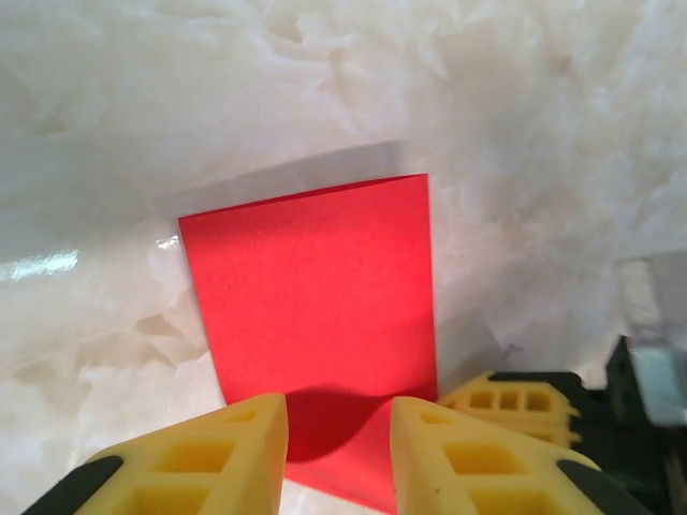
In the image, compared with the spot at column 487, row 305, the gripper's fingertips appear lower.
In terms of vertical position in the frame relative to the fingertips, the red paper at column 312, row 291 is further up.
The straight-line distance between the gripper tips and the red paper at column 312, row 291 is 67 mm.
